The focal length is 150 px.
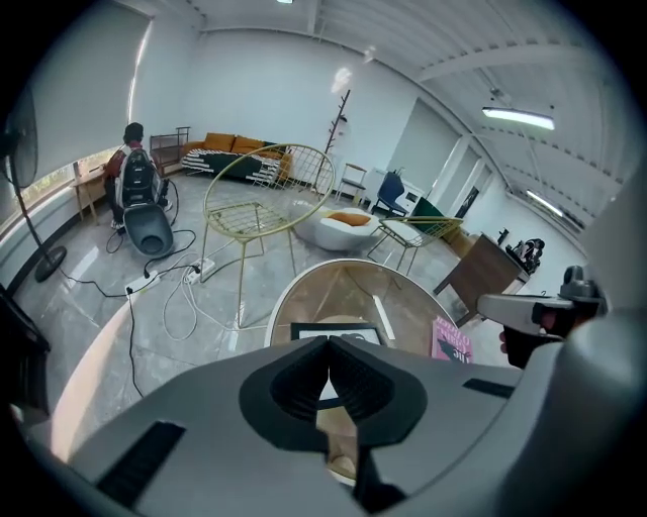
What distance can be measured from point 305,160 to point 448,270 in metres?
3.017

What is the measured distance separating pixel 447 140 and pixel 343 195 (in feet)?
8.892

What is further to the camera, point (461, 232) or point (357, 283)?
point (461, 232)

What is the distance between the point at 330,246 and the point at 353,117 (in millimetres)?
2513

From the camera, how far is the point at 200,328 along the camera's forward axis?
564mm

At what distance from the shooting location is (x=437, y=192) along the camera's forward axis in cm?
302.9

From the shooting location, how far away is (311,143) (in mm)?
2300

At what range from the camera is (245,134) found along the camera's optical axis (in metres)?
2.027

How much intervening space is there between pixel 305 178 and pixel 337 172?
1.957 feet

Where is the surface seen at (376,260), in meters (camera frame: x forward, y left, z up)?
(1.472, -0.508, -0.007)

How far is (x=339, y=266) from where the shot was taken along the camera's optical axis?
0.503m

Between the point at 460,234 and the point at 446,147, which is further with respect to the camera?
the point at 460,234

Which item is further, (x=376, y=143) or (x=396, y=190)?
(x=376, y=143)

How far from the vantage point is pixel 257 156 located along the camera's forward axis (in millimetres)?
2008

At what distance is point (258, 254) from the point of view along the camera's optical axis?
1026 mm

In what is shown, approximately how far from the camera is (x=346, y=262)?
51.4 cm

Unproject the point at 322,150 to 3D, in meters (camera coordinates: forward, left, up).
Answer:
(2.394, 0.037, 1.928)

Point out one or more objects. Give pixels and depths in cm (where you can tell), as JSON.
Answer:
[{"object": "round glass table", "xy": [288, 292]}, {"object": "person", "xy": [133, 132]}, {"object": "pink book", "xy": [451, 341], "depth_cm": 32.3}]
